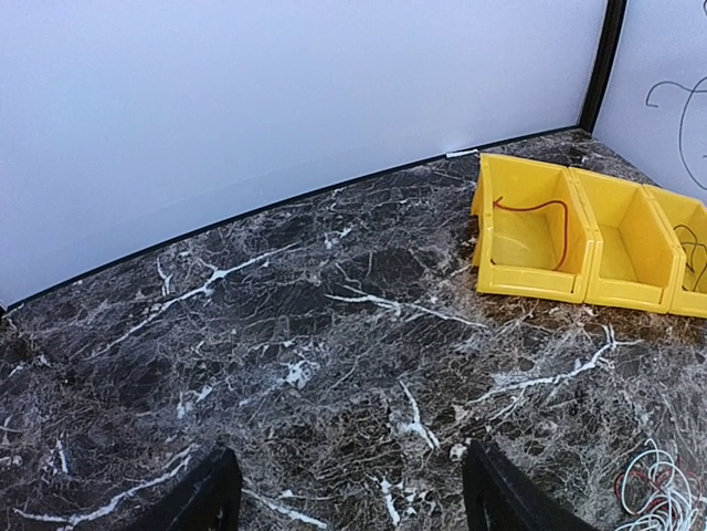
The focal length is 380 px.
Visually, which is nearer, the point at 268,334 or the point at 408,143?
the point at 268,334

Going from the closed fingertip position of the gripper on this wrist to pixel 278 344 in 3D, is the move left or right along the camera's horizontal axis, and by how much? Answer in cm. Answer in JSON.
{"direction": "left", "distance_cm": 6.7}

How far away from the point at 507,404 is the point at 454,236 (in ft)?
0.712

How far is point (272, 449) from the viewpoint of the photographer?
29.2cm

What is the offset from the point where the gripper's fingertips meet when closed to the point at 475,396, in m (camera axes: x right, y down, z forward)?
(0.115, 0.062, 0.221)

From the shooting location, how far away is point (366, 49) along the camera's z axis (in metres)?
0.431

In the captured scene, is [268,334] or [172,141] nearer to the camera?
[268,334]

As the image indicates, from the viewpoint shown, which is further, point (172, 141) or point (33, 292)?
point (33, 292)

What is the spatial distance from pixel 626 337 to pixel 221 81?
0.544 m

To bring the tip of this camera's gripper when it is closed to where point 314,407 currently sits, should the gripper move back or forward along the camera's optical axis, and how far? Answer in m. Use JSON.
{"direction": "forward", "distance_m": 0.225}

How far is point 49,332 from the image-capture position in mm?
378

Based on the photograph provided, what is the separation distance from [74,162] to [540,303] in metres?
0.565

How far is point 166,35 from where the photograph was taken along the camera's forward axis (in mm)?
324

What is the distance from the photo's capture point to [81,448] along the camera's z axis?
283 mm

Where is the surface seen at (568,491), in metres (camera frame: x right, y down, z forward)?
(0.189, 0.189, 0.242)

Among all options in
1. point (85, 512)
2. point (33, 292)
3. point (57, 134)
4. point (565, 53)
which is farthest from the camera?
point (565, 53)

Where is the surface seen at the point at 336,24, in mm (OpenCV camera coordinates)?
(-10, -292, 394)

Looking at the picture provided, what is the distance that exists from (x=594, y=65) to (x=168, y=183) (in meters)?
0.831

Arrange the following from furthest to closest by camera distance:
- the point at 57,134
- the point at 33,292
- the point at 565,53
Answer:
the point at 565,53, the point at 33,292, the point at 57,134

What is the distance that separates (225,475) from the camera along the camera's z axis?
0.080m

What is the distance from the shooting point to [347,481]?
0.890 feet

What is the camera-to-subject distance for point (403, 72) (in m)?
0.475

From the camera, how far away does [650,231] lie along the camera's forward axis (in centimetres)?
35.9

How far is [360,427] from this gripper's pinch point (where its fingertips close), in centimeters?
22.6

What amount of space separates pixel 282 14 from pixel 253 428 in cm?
43.1

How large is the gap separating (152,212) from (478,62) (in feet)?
1.738

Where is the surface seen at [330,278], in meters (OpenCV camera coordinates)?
(-0.015, 0.012, 0.416)
